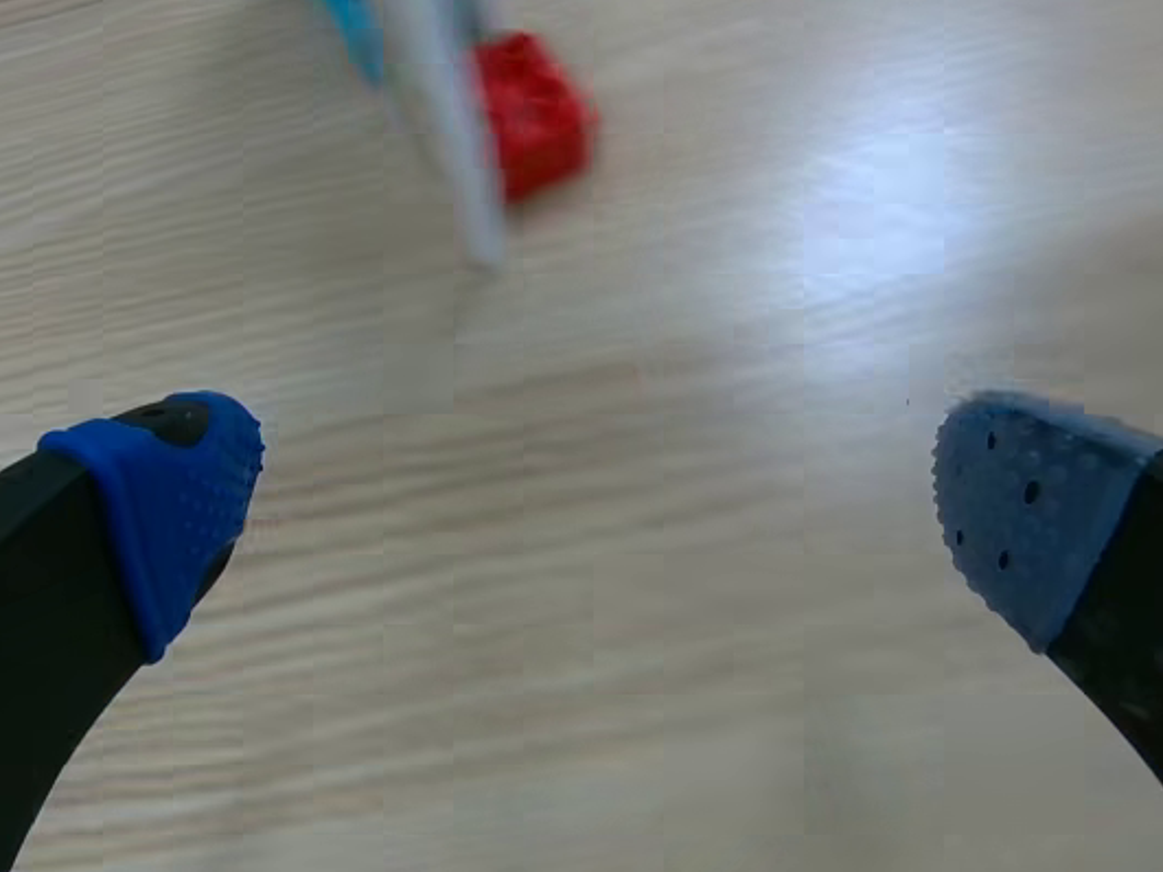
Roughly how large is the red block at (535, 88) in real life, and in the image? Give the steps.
Physical span ~ 4.0 cm
Edges: (522, 33), (557, 182)
Span in pixels = sqrt((557 - 522)**2 + (182 - 33)**2) = 153 px
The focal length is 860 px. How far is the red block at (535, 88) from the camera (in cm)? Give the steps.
Depth = focal length * physical span / span in pixels = 860 * 4.0 / 153 = 22.5 cm
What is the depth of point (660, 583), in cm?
18.3
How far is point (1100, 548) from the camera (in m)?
0.081
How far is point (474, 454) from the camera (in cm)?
20.0
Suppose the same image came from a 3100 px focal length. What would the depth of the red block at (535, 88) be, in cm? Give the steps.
Depth = focal length * physical span / span in pixels = 3100 * 4.0 / 153 = 81.0 cm
